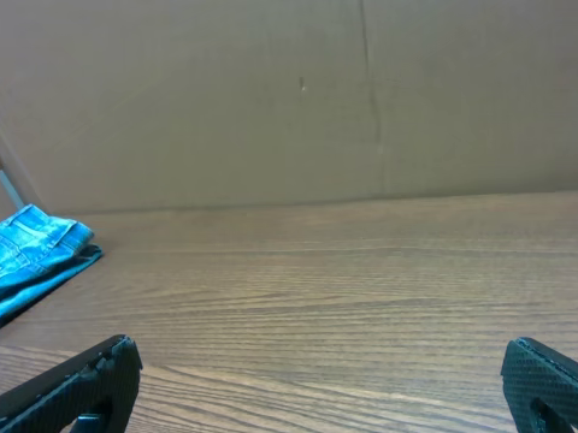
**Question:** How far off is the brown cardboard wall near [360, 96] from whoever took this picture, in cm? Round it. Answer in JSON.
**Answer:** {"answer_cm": 56}

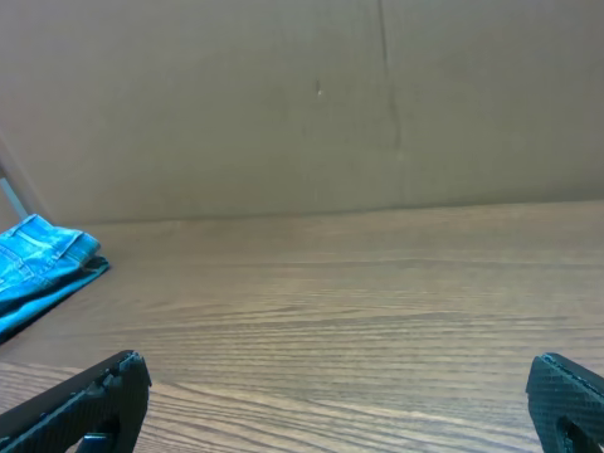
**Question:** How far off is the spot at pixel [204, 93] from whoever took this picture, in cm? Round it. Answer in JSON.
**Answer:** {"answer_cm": 65}

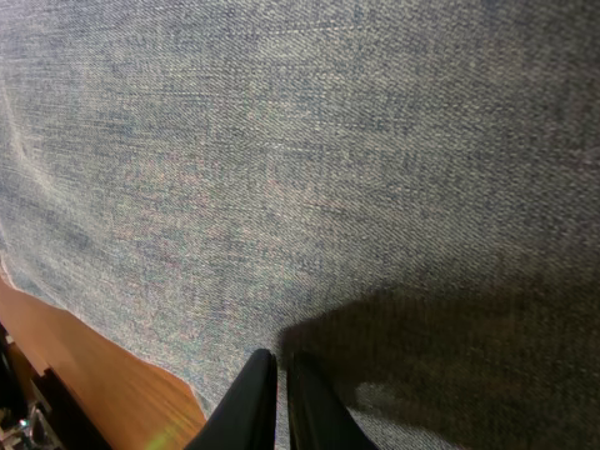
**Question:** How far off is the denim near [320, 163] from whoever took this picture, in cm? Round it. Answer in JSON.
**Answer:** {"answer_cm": 8}

